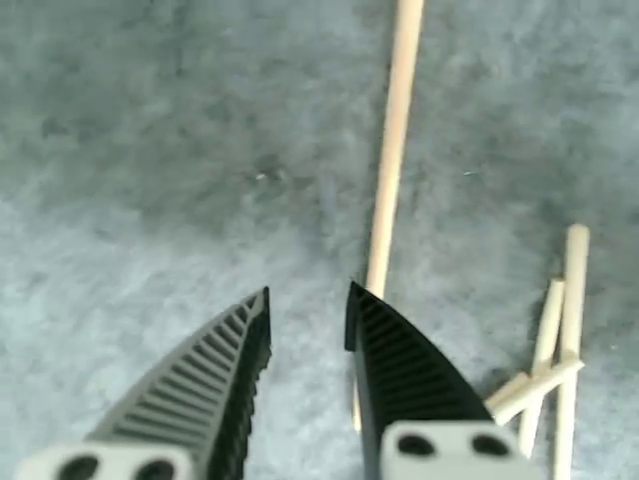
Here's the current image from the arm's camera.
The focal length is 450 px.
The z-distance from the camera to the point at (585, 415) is 6.9 inches.
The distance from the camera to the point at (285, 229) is 5.4 inches.
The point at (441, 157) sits 5.2 inches from the camera.
